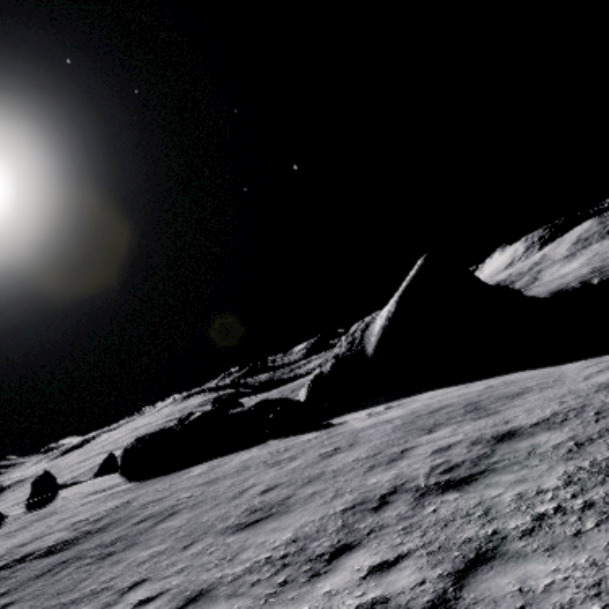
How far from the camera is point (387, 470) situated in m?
9.59

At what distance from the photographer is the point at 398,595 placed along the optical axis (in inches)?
202

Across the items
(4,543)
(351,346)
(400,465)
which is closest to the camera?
(400,465)

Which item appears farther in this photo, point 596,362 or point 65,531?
point 65,531

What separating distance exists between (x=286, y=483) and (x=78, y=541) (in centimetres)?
667

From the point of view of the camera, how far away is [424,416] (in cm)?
1354

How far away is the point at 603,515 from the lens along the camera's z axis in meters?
5.26

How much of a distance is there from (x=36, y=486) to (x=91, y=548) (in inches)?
730

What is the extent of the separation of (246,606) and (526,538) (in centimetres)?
349

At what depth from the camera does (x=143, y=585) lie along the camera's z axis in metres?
8.31

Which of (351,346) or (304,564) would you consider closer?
(304,564)

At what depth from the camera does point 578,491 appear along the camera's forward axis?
19.7 feet

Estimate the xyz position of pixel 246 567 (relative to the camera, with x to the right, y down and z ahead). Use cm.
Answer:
(-88, 400, 734)

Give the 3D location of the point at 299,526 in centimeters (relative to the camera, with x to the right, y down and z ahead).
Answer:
(-9, 377, 826)

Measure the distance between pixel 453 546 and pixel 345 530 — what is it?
83.2 inches

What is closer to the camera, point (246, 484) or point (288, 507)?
point (288, 507)

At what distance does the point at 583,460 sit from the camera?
6.86m

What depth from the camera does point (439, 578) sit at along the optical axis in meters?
5.17

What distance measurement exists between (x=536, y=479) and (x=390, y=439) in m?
5.46

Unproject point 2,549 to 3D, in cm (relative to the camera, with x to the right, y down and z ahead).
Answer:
(-1012, 829, 1621)

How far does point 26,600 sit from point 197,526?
150 inches

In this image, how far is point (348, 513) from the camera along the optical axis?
317 inches

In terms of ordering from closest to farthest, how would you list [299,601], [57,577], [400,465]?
[299,601], [400,465], [57,577]
